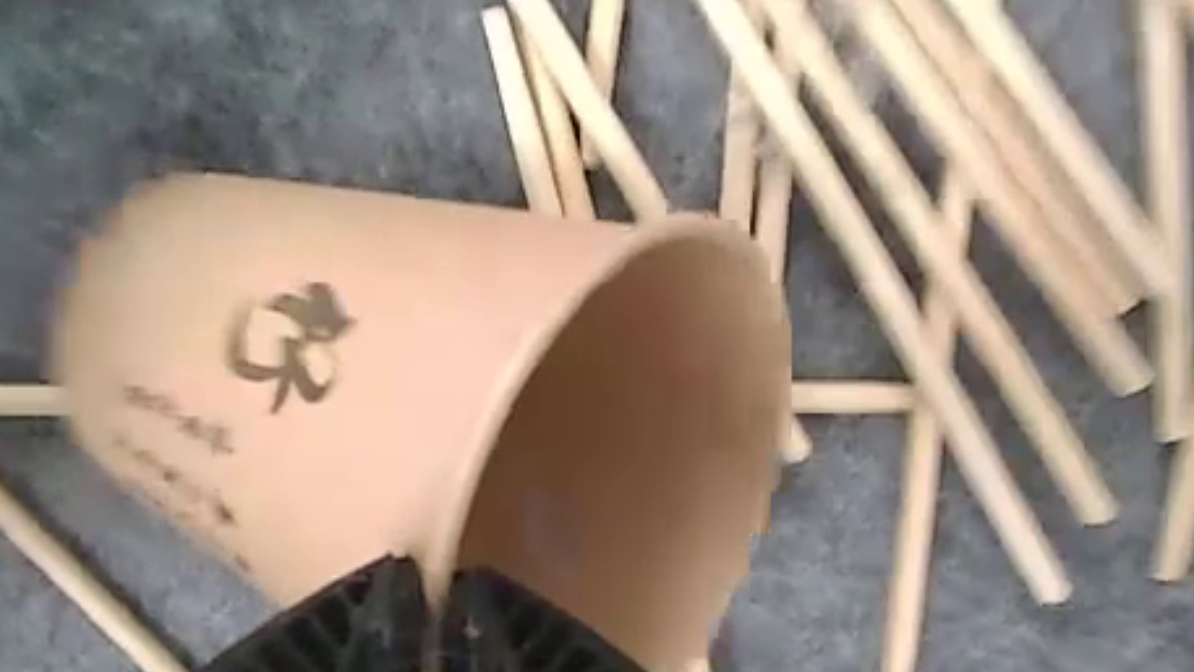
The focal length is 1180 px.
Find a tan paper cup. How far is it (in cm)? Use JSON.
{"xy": [338, 380], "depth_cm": 15.9}
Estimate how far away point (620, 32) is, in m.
0.217
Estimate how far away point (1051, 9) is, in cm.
21.2
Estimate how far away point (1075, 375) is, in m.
0.228
